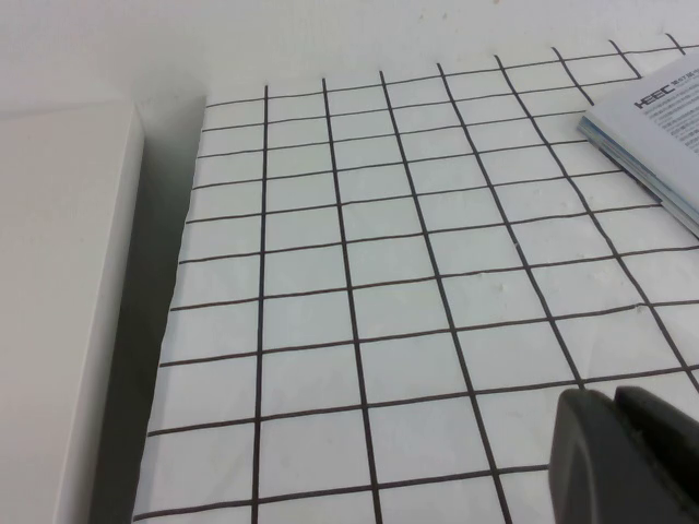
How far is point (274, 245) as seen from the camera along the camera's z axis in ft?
1.300

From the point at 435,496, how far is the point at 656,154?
0.291 m

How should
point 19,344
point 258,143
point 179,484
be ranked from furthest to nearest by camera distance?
1. point 258,143
2. point 19,344
3. point 179,484

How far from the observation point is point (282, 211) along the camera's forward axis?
42.1 cm

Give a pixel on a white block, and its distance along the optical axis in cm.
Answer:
[55, 307], 36.9 cm

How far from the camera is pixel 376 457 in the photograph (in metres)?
0.282

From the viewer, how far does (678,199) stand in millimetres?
399

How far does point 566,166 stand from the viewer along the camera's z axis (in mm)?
437

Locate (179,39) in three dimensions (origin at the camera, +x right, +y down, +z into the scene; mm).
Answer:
(-128, -179, 513)

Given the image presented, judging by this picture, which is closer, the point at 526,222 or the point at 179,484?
the point at 179,484

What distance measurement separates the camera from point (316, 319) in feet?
1.139

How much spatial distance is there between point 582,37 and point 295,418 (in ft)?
1.454

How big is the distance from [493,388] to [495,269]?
3.30 inches

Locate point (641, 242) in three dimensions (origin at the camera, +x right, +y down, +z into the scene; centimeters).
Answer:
(16.6, -1.6, 37.3)

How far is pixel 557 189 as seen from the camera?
0.418 metres

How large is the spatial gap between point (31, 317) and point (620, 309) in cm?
31.3

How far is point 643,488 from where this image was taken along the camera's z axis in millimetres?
79

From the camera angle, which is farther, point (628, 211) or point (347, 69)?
point (347, 69)
